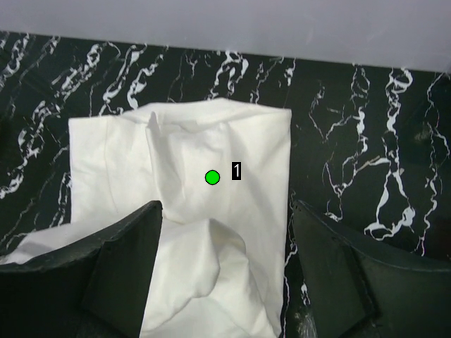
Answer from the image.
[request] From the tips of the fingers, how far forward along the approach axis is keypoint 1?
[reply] approx. 113 mm
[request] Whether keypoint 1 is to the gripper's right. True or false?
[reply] false
